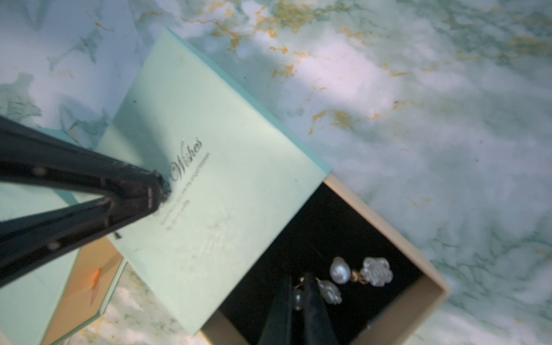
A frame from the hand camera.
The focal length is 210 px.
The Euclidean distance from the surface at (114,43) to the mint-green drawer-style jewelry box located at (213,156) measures 12.1 centimeters.
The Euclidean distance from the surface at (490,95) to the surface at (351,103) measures 6.1 centimeters.
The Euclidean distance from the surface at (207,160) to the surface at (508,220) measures 13.7 centimeters.
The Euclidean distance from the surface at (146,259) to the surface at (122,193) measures 3.4 centimeters.
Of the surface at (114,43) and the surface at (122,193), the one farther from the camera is the surface at (114,43).
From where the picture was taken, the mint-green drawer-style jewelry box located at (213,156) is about 8.7 centimeters away.
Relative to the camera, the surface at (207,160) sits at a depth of 8.8 centimeters.
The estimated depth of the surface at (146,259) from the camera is 9.9 centimeters.
